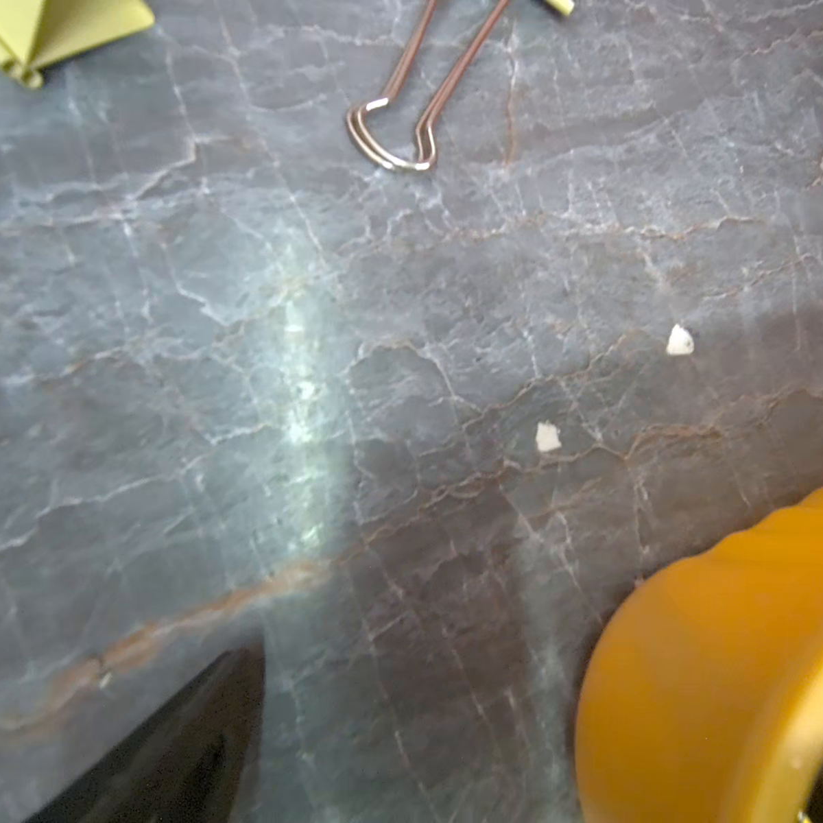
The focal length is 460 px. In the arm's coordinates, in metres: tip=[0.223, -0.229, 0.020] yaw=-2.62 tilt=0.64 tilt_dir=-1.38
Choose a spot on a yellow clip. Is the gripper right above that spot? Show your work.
Yellow clip: at (25, 36)
Spot straight below the gripper: (461, 641)
Offset right in the image ≈ -0.093 m
Offset up in the image ≈ 0.121 m
Image right, in the arm's axes = (cos(yaw), sin(yaw)) = (cos(-2.62), sin(-2.62)) = (-0.867, -0.498)
Image up, in the arm's axes = (-sin(yaw), cos(yaw)) = (0.498, -0.867)
Move = offset right · image right + offset up · image up = -0.093 · (-0.867, -0.498) + 0.121 · (0.498, -0.867) = (0.141, -0.059) m
Goal = tip + move = (0.223, -0.229) + (0.141, -0.059) = (0.364, -0.288) m
Distance to move = √(0.141² + (-0.059)²) = 0.153 m
Lined up (within 0.02 m)? 0.153 ≥ 0.02, so no
